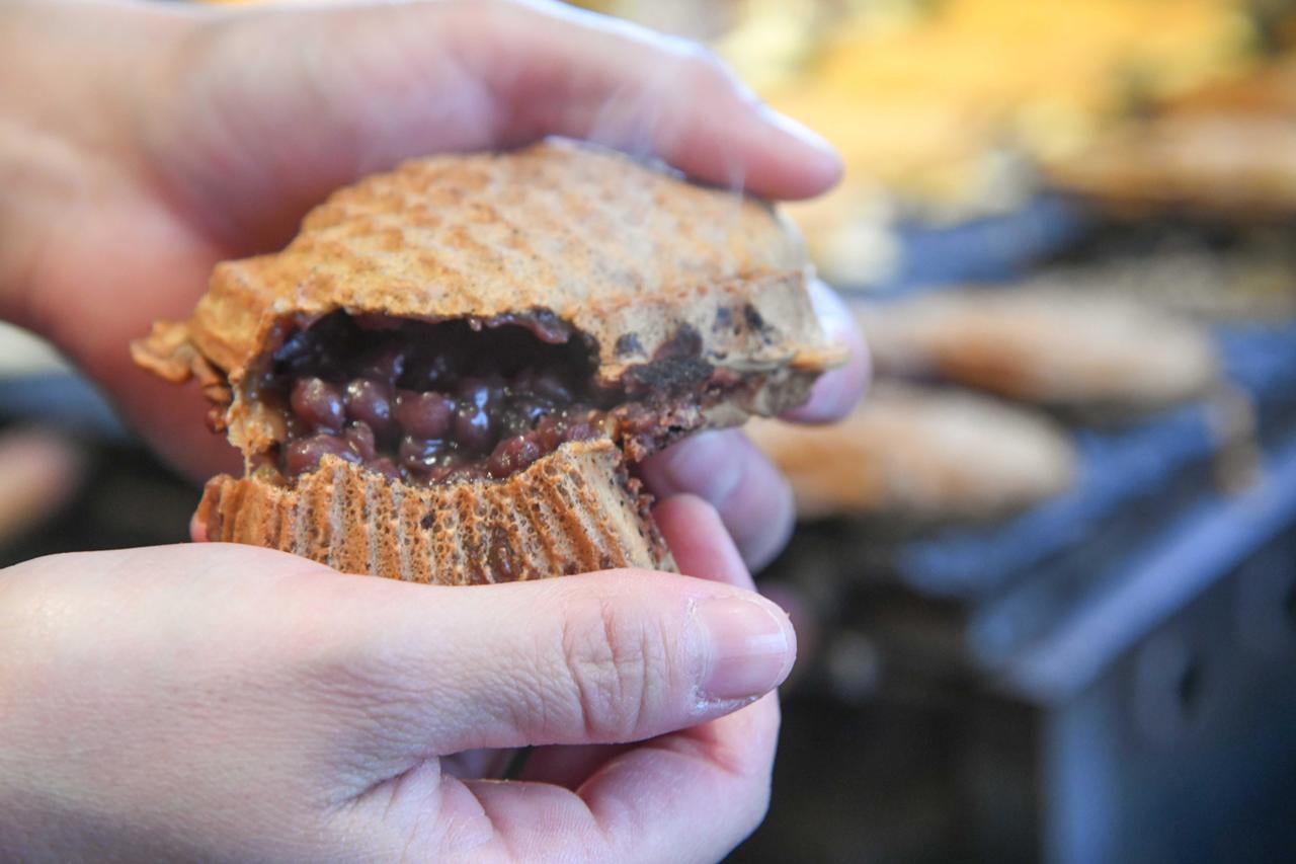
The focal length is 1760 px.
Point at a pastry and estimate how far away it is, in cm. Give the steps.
Pixel: (490, 364)
Edge pixels: (216, 425), (806, 276)
Span in the image = √((806 - 216)² + (425 - 276)²) = 609 px
Actual span ≈ 8.7 cm
Distance = focal length × actual span / span in the image = 1760 × 8.7 / 609 = 25.1 cm
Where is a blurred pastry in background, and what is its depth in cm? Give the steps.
Pixel: (1045, 347)
Edge pixels: (861, 324), (1218, 366)
Span in the image = √((1218 - 861)² + (366 - 324)²) = 359 px
Actual span ≈ 11.4 cm
Distance = focal length × actual span / span in the image = 1760 × 11.4 / 359 = 55.9 cm
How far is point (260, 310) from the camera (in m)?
0.25
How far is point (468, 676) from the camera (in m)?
0.22
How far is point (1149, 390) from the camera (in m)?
0.51
